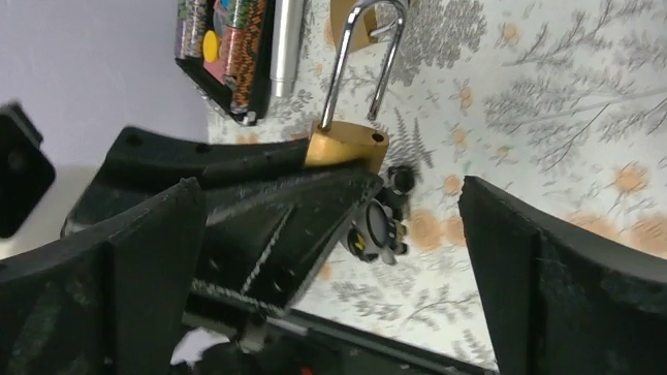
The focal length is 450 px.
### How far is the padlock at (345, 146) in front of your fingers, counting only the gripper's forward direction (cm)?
2.2 cm

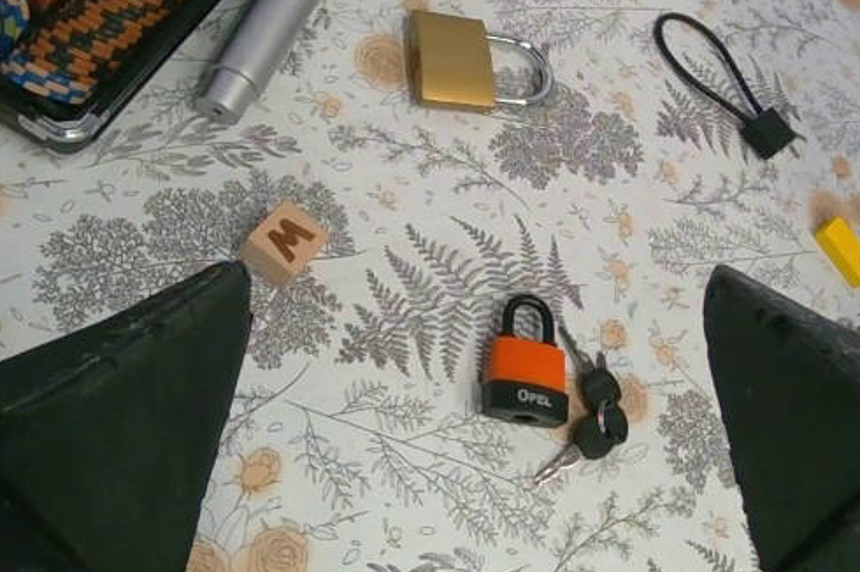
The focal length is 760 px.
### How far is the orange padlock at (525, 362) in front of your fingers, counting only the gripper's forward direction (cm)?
10.6 cm

